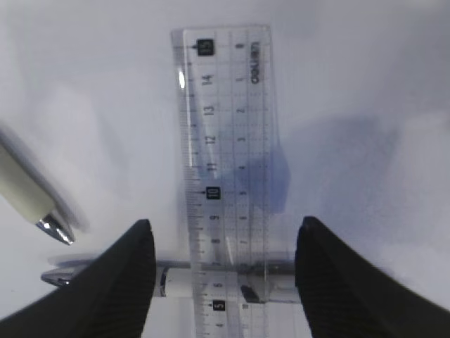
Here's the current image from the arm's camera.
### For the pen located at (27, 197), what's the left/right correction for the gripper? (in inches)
left by 3 inches

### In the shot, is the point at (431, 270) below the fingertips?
yes

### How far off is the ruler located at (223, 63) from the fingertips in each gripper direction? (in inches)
right by 0 inches / up by 2 inches / forward by 0 inches

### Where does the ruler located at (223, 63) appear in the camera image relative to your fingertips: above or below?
above

